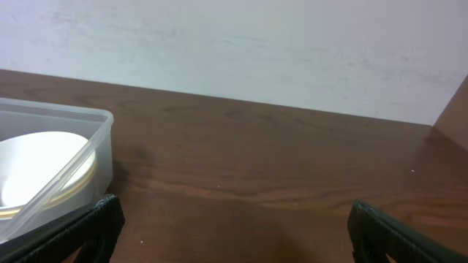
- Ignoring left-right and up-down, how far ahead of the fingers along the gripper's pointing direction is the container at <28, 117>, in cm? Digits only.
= 19.3
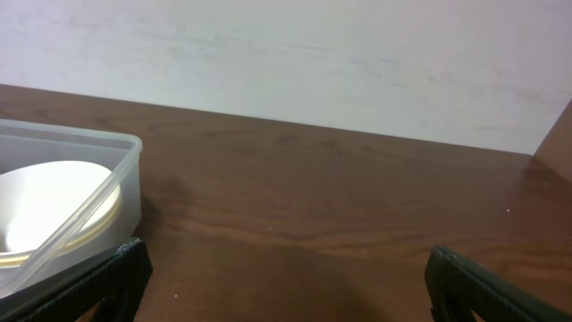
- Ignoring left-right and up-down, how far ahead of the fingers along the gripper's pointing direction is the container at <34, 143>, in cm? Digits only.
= 19.5
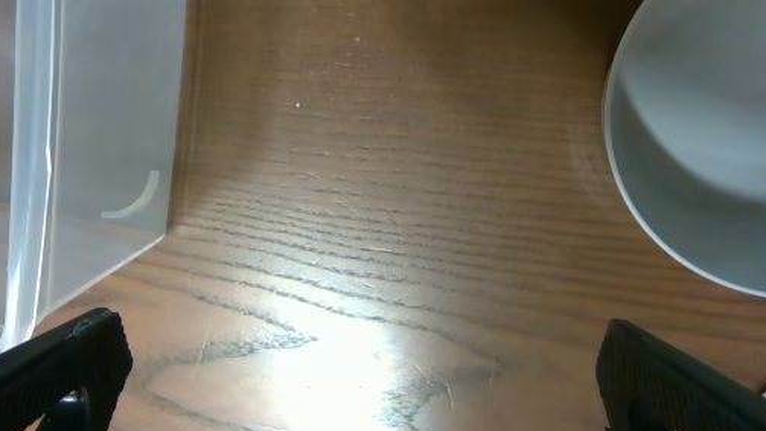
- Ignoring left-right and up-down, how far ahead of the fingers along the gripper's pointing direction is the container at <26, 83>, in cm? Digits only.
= 13.4
